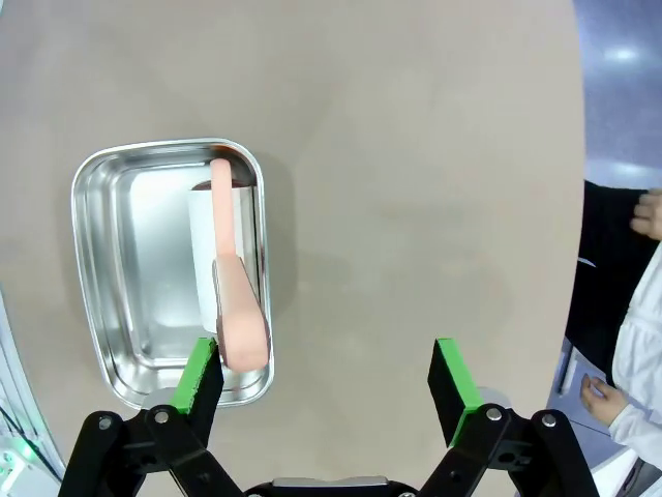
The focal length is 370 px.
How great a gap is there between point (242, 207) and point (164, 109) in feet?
0.346

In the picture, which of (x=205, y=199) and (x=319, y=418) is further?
(x=319, y=418)

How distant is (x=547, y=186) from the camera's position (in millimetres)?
341

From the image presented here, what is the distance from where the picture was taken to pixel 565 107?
1.073 feet

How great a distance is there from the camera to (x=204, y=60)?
247 millimetres

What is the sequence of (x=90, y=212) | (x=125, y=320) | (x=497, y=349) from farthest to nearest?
1. (x=497, y=349)
2. (x=125, y=320)
3. (x=90, y=212)

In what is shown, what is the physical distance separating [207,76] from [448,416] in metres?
0.268

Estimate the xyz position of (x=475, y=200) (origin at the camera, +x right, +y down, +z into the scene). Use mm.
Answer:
(130, -50, 323)

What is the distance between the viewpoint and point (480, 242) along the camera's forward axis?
1.096ft

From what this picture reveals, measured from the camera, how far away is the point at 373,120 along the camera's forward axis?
0.944 ft

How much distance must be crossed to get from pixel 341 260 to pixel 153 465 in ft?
0.765

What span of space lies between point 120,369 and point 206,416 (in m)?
0.182

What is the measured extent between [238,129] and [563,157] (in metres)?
0.324

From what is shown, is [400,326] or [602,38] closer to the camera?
[400,326]

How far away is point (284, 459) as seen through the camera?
0.338m

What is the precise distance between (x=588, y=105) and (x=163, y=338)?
178.2 centimetres

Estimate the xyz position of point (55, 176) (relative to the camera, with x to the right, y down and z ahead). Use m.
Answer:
(-0.220, -0.062, 0.237)

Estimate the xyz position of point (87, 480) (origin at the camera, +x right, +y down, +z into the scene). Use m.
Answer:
(-0.058, 0.054, 0.064)

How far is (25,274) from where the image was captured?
0.800 ft

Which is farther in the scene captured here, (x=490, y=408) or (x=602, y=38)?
(x=602, y=38)

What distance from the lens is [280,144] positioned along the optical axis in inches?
10.84

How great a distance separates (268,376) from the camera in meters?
0.253

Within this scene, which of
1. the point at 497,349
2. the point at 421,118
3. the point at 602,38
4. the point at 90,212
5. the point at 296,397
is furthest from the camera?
the point at 602,38
